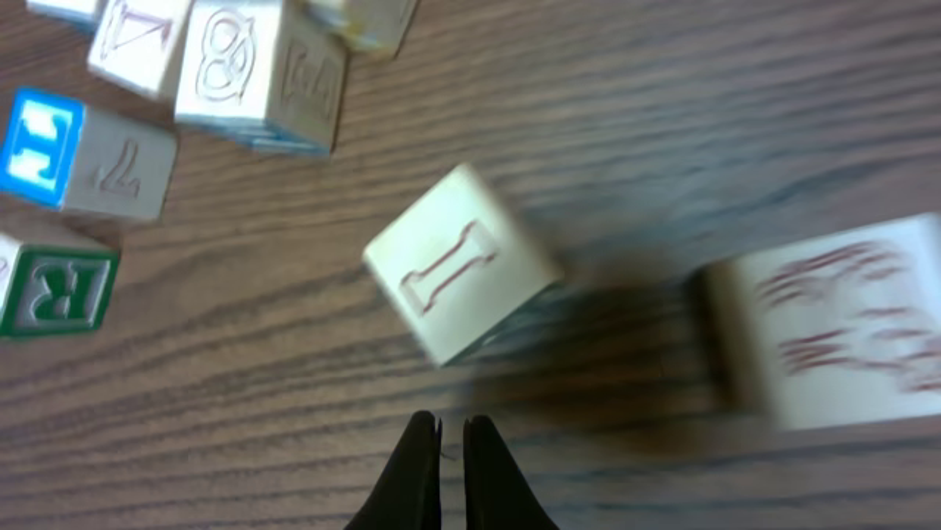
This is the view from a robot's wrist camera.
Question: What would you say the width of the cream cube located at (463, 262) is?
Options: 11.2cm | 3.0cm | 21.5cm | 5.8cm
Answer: 3.0cm

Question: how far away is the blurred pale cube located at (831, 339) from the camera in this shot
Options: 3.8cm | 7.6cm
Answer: 7.6cm

